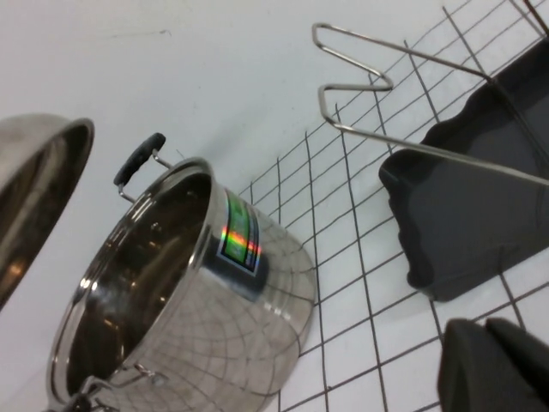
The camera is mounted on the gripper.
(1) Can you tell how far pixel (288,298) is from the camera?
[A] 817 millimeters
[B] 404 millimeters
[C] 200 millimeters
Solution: B
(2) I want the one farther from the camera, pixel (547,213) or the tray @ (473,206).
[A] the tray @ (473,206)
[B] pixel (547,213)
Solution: A
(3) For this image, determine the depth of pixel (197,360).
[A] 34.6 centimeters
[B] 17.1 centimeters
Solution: A
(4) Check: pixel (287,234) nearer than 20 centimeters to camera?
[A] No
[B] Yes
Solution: A
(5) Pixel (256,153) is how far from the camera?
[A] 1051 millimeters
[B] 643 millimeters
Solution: B
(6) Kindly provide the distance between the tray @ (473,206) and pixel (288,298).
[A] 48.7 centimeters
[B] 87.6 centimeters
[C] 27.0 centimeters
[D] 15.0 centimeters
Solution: D
